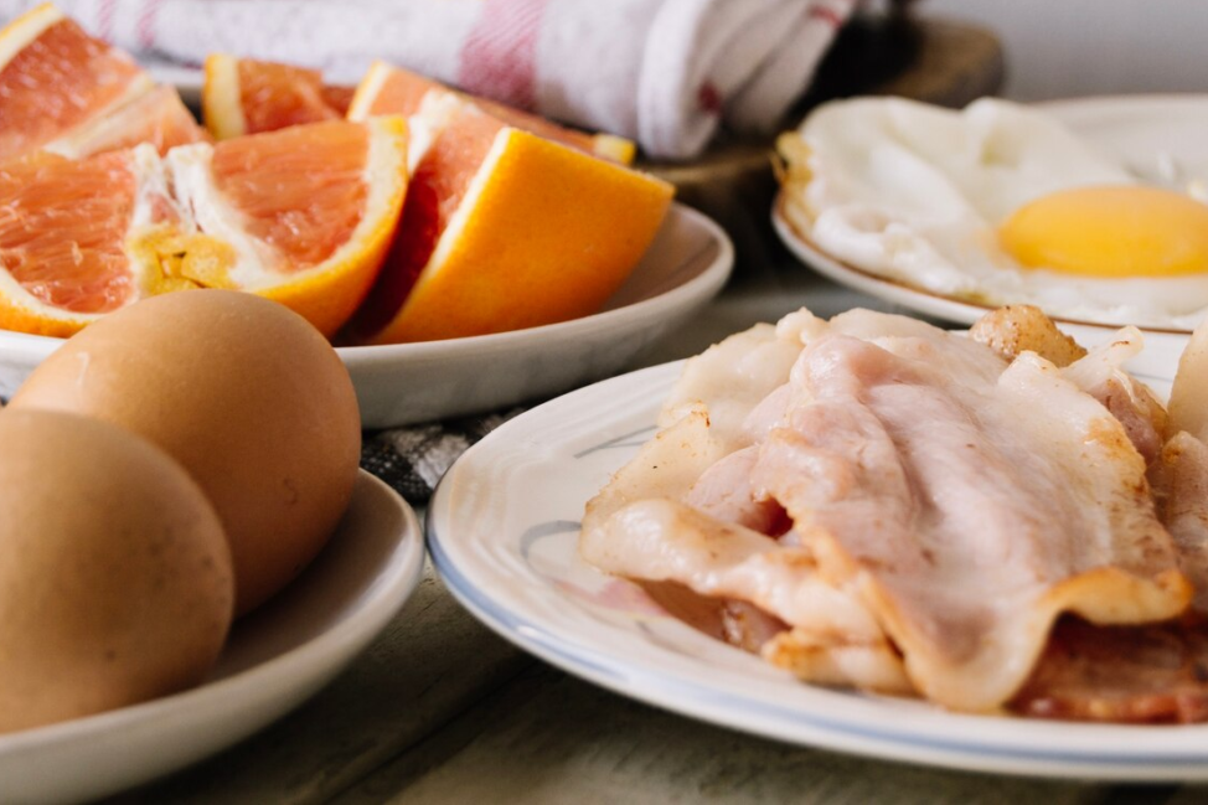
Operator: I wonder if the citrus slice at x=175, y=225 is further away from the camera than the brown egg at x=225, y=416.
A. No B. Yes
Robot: B
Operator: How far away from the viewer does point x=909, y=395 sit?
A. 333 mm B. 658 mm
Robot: A
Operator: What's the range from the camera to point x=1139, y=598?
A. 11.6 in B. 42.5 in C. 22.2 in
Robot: A
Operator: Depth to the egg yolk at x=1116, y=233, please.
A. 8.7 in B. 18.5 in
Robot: B
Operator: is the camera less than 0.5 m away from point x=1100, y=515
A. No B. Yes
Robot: B
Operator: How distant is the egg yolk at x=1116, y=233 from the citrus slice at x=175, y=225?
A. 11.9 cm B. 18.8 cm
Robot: B
